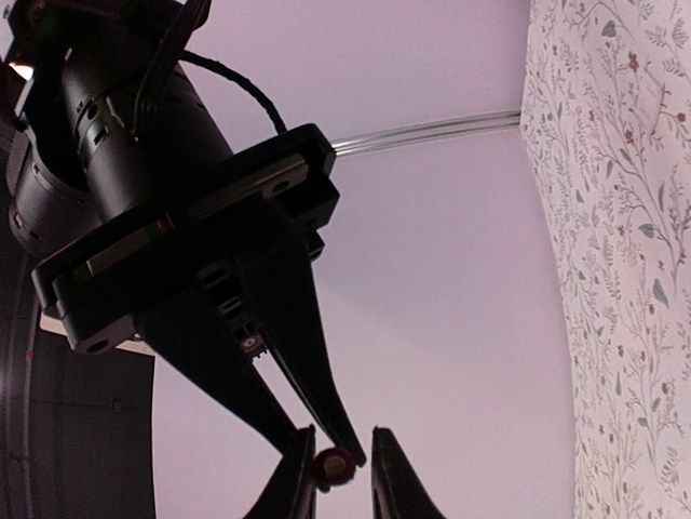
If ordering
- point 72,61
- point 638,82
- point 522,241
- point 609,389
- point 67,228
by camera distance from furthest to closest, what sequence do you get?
1. point 522,241
2. point 609,389
3. point 638,82
4. point 67,228
5. point 72,61

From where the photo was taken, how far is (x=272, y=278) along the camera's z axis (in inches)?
3.78

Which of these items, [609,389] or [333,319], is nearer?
[609,389]

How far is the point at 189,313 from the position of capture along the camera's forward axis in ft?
0.28

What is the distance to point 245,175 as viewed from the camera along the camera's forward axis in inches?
4.08

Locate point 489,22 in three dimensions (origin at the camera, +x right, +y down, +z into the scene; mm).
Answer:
(257, -406, 522)

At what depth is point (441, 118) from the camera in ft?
2.57

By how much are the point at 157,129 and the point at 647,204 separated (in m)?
0.38

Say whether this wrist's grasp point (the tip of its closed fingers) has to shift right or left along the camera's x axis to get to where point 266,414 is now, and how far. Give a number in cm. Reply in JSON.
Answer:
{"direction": "left", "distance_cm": 2.1}

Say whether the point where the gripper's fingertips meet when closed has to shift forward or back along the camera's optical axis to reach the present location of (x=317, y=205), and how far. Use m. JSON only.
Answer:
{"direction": "forward", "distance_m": 0.031}

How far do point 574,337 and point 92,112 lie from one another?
0.66 meters

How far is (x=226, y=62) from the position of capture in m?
0.62

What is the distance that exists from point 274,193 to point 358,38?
1.958 feet

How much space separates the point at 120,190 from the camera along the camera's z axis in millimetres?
99

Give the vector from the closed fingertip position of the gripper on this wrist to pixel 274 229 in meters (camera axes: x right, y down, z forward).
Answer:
(-0.019, -0.058, 0.004)

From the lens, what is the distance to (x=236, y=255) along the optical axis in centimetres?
9.3

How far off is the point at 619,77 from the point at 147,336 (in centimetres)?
40.5

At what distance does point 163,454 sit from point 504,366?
2.634ft

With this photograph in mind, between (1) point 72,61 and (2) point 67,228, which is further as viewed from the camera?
(2) point 67,228

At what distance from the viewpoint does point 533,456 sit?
0.53m

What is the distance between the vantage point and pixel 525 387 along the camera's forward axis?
0.58m

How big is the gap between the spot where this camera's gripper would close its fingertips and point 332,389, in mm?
15

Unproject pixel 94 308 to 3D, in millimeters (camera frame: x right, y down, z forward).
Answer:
(-64, 14, 80)

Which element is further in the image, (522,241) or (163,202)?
(522,241)

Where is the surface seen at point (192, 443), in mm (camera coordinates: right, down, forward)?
(-349, 439, 733)

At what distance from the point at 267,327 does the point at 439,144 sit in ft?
2.61

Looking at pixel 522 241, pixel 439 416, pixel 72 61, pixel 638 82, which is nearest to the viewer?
pixel 72 61
